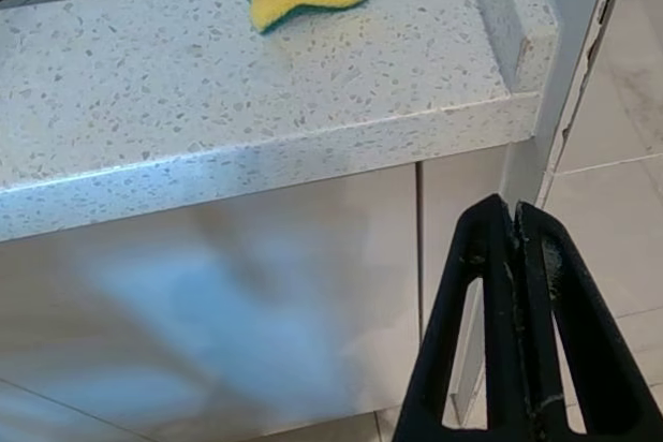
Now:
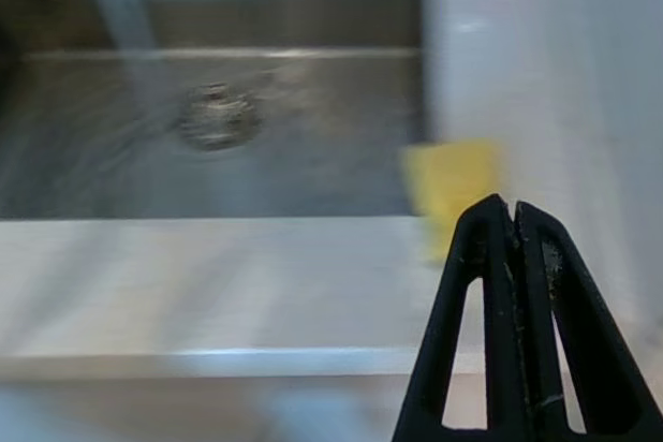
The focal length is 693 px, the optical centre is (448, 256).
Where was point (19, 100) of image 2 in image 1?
out of view
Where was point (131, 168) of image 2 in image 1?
out of view
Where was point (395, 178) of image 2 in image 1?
out of view
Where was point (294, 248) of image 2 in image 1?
[55, 7]
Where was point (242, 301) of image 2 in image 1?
out of view
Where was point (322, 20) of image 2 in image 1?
out of view
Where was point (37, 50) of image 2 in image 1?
out of view
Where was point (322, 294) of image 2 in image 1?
[106, 60]
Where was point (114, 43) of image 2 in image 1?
out of view
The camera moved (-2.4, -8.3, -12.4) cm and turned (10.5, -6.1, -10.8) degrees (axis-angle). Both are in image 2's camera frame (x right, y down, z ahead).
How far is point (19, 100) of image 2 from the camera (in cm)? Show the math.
In image 1: out of view, so can't triangulate
Depth ≈ 80.3 cm
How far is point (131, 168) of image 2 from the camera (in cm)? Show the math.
In image 1: out of view, so can't triangulate
Depth ≈ 78.3 cm
